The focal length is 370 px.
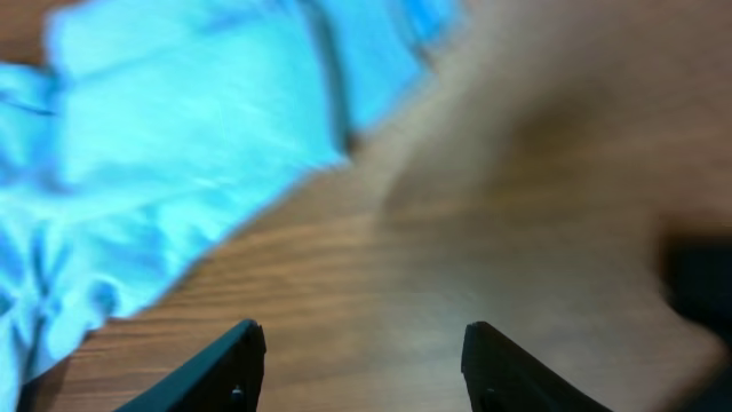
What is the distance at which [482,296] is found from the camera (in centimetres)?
16.0

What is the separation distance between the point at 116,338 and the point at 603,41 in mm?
307

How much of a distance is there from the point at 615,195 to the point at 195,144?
0.591 feet

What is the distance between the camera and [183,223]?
7.71 inches

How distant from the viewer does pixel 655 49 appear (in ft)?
0.393

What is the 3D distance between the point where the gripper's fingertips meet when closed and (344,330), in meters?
0.097

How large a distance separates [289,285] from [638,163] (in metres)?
0.157

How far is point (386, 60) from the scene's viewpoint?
0.145 metres

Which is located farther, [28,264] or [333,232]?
[28,264]

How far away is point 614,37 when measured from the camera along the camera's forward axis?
122 millimetres

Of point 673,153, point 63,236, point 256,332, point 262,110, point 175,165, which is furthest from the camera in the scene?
point 63,236

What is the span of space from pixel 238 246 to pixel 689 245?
191 mm

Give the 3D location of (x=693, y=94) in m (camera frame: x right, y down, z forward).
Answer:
(0.108, -0.036, 0.120)

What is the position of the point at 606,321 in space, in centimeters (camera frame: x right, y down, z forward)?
(9.8, 4.7, 14.8)

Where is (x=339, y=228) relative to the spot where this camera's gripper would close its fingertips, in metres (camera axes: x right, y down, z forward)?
(-0.011, -0.024, 0.077)

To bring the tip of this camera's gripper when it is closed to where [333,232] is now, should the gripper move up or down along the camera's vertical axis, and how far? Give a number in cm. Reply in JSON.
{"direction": "up", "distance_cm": 2.2}

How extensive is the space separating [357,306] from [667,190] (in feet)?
0.436

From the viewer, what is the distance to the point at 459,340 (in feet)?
0.556

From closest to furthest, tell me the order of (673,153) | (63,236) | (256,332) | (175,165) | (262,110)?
(256,332), (673,153), (262,110), (175,165), (63,236)

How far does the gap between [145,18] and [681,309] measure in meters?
0.254

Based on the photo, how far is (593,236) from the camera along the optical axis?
0.141m

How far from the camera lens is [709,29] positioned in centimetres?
11.5

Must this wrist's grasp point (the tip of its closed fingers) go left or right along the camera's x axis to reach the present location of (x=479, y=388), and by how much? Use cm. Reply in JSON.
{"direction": "right", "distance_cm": 2.7}

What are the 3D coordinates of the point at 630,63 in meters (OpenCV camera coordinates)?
(0.090, -0.047, 0.123)

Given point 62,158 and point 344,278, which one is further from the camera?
point 62,158

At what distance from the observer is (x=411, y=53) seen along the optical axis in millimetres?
142

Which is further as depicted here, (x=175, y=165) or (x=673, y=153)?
(x=175, y=165)
